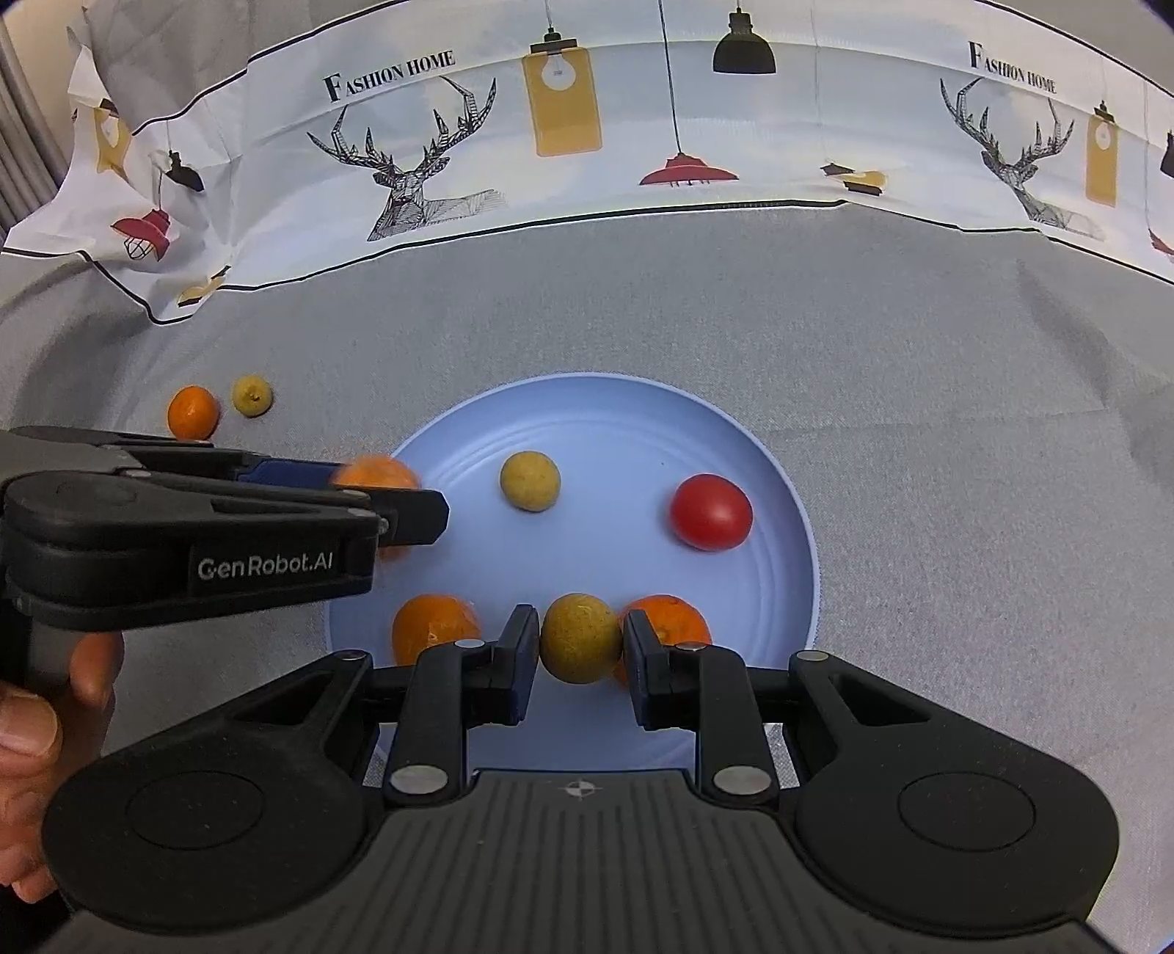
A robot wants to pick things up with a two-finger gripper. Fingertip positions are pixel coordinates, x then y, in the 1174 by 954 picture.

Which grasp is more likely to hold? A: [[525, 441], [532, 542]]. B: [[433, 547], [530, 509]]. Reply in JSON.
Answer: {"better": "A", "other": "finger_hits_object"}

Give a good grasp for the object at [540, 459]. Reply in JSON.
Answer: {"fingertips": [[485, 508], [581, 469]]}

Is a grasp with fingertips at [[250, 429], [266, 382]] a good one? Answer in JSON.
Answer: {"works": true}

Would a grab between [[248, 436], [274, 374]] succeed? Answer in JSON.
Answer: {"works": true}

